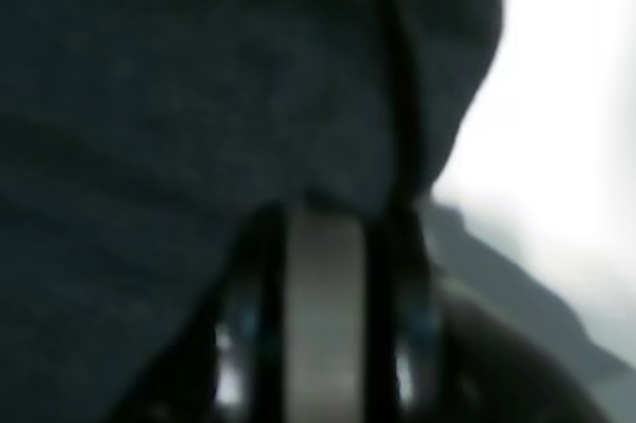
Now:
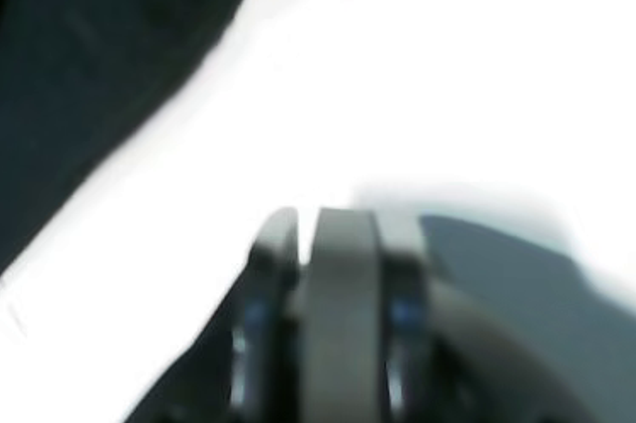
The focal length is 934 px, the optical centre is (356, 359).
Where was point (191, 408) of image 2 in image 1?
on the gripper
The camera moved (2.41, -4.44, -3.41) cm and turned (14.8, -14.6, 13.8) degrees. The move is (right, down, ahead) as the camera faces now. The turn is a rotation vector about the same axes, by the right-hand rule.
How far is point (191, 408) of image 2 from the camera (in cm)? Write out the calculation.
Match in image 1: it moves with the camera, so can't triangulate
Depth by eye ~ 8.7 cm
